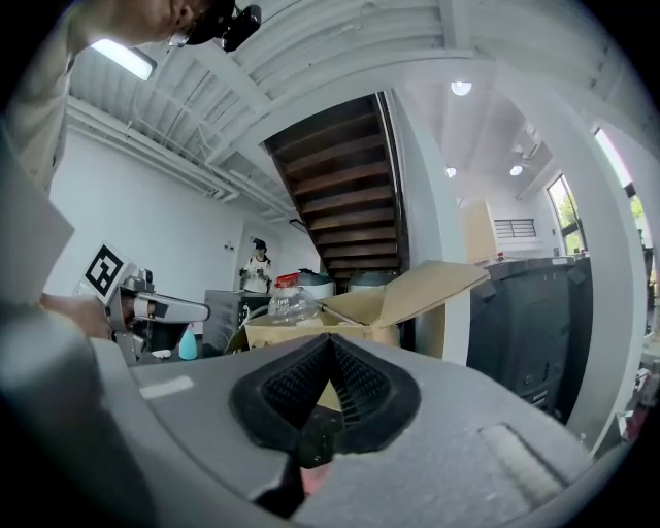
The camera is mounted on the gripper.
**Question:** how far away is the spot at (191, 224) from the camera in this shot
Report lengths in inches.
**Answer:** The spot at (191, 224) sits about 67.9 in away.

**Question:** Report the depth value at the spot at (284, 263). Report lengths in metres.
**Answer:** That's 3.317 m.

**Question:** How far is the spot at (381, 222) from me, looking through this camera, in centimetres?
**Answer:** Its depth is about 178.6 cm.

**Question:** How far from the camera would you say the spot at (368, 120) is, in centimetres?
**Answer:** About 106.0 cm.

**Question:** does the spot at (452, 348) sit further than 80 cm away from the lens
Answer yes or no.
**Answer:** no

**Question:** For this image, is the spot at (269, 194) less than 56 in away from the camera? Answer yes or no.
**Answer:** no

